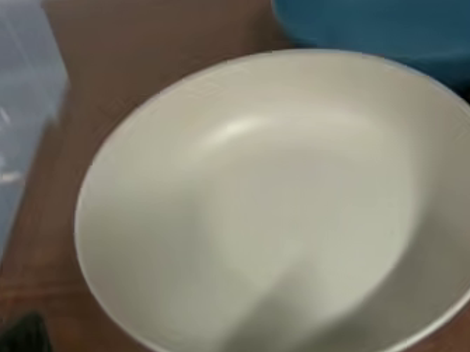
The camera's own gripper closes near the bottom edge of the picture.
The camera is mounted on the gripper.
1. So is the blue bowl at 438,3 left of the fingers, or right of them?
right
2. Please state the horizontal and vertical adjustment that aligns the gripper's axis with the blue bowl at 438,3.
right: 5.8 inches, up: 1.5 inches
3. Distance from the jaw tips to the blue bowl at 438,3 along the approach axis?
~13.9 inches
